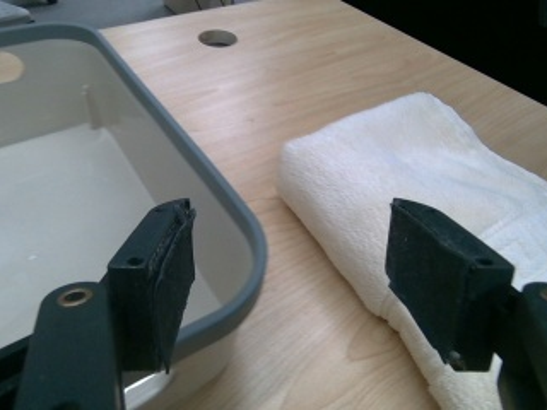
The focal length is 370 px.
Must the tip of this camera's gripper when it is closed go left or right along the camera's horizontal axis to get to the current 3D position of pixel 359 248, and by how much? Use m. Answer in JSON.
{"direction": "right", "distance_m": 0.046}

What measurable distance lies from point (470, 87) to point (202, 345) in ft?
1.46

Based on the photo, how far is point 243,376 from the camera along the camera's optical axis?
0.20m

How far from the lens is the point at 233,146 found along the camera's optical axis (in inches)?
12.84

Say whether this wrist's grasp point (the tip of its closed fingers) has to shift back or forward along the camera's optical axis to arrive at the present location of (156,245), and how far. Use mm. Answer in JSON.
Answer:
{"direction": "back", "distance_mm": 38}

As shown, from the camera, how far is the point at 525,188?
261mm

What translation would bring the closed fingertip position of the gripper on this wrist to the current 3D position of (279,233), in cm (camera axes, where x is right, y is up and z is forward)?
(0.1, -1.4, 15.6)

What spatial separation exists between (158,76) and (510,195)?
1.107ft

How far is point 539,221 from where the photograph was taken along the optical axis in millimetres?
247

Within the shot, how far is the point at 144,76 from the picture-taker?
38.5 centimetres

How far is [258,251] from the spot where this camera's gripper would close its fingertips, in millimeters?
38

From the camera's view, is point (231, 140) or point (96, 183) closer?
point (96, 183)

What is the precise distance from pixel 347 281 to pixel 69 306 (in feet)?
0.63

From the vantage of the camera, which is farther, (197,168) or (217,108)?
(217,108)

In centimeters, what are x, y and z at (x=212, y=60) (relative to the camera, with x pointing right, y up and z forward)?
(-7.0, 16.7, 42.2)

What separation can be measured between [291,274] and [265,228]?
4.1cm

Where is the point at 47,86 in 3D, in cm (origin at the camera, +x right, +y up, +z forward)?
(-17.7, 9.3, 27.7)

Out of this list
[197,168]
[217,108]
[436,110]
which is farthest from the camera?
[217,108]

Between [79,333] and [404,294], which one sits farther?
[404,294]

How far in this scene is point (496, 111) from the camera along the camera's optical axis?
1.366 ft

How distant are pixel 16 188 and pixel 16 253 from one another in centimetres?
6.0

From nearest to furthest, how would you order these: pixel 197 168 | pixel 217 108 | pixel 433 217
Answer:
pixel 433 217
pixel 197 168
pixel 217 108

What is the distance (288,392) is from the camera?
0.646ft

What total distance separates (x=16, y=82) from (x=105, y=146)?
0.252 ft

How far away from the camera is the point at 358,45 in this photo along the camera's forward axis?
49.0 cm

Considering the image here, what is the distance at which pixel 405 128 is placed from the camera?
0.957ft

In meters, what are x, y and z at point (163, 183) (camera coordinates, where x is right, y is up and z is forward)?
(-0.072, 0.014, 0.237)
